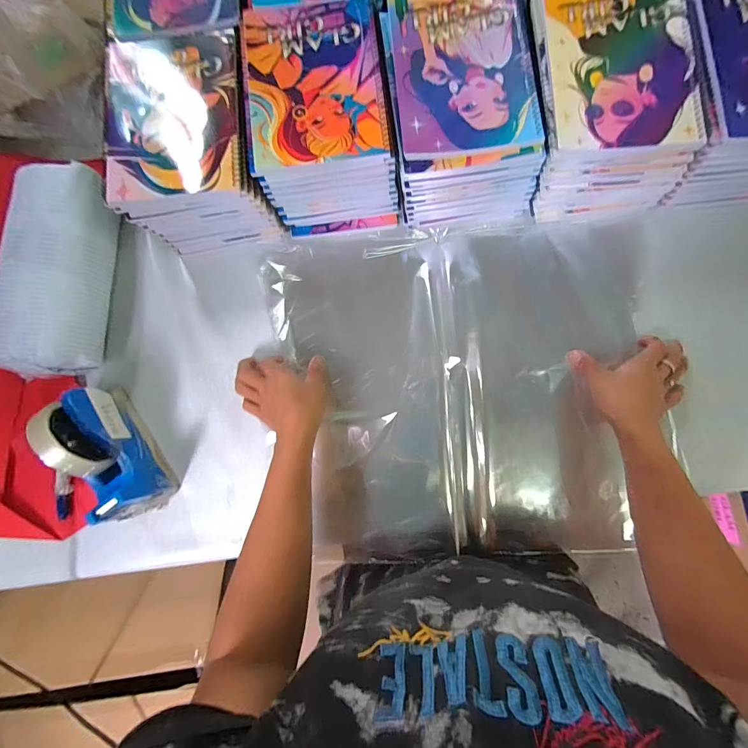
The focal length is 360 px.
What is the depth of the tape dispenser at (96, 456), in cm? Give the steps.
Opposite edges: (74, 388), (128, 518)
Actual size ≈ 16.3 cm
Size in the image = √((128 - 74)² + (518 - 388)²) = 141 px
Depth = focal length × actual size / size in the image = 360 × 16.3 / 141 = 41.6 cm
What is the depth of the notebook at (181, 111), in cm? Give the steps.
Opposite edges: (174, 35), (174, 209)
Actual size ≈ 19.7 cm
Size in the image = 209 - 35 = 174 px
Depth = focal length × actual size / size in the image = 360 × 19.7 / 174 = 40.8 cm
